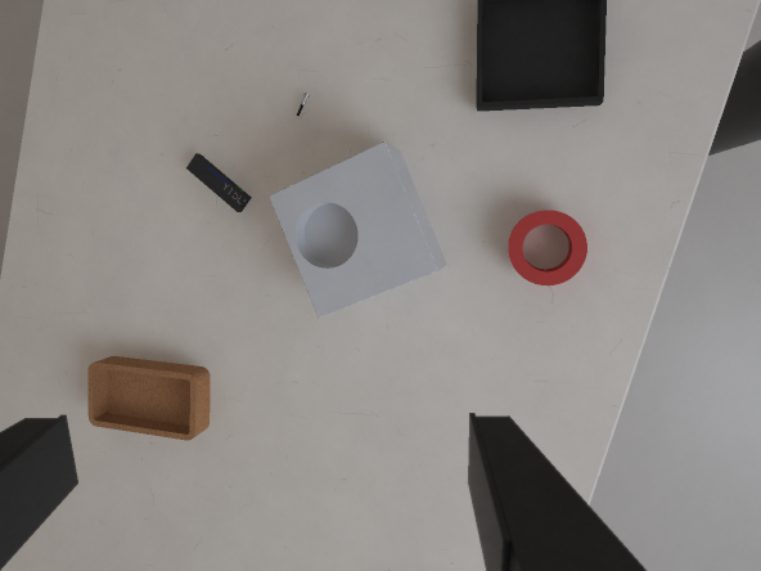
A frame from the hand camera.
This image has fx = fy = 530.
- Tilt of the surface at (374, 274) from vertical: 90°
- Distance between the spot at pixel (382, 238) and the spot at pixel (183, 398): 0.23 metres
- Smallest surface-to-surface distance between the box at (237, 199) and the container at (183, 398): 0.13 metres
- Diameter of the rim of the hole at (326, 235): 0.04 metres
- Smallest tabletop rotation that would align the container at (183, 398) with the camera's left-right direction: 3°
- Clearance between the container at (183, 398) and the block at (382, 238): 0.13 metres
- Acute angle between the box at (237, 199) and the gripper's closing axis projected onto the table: 39°
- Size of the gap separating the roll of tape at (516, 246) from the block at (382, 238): 0.04 metres
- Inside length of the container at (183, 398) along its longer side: 0.09 metres
